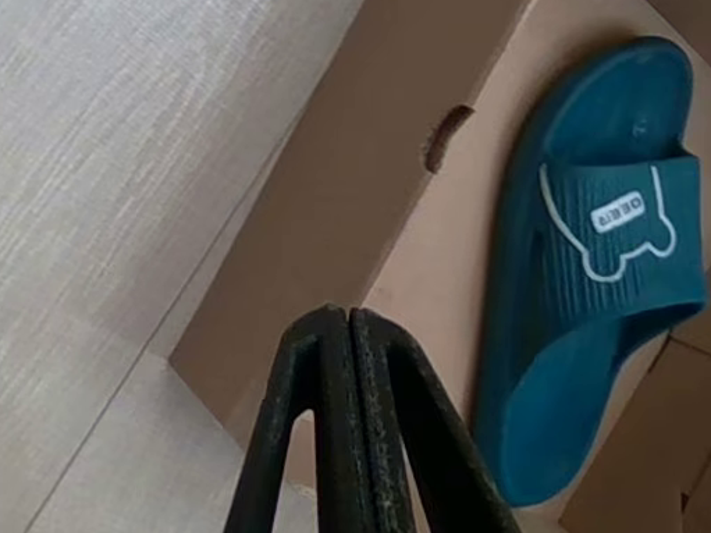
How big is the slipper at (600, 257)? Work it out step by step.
Real span ≈ 25.4 cm
Edge pixels: (573, 477), (628, 43)
Span in pixels = √((628 − 573)² + (477 − 43)²) = 437 px
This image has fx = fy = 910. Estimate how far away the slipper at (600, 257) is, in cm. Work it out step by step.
Distance from the camera = focal length × real span / span in pixels = 910 × 25.4 / 437 = 52.9 cm
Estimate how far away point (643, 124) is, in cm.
49.6
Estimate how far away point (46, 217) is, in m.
0.394
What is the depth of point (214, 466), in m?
0.475
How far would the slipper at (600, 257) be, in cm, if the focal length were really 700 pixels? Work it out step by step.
Distance from the camera = focal length × real span / span in pixels = 700 × 25.4 / 437 = 40.7 cm
